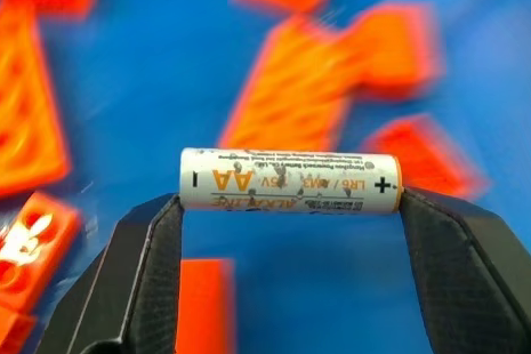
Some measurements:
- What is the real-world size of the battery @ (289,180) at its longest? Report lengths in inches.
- About 1.9 in.
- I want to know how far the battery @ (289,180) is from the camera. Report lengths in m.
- Roughly 0.097 m.
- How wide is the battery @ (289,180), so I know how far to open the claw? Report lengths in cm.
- Roughly 1.3 cm.
